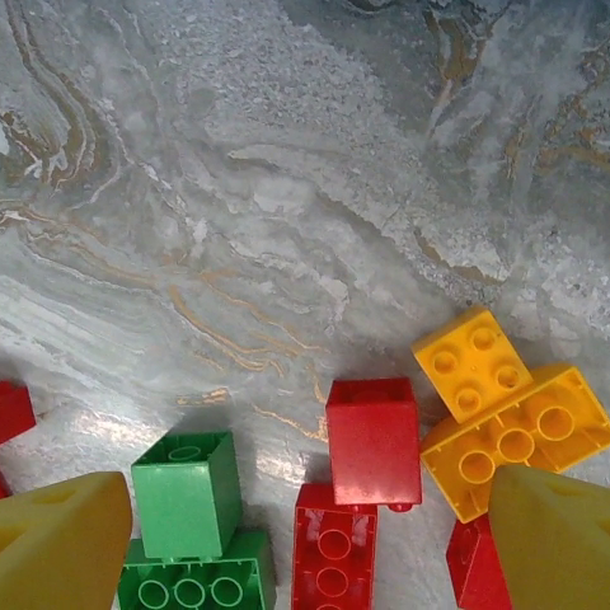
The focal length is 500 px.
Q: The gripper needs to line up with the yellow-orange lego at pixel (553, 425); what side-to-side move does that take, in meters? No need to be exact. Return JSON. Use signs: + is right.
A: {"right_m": 0.09}
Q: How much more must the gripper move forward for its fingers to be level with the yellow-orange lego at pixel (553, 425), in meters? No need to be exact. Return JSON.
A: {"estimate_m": 0.07}
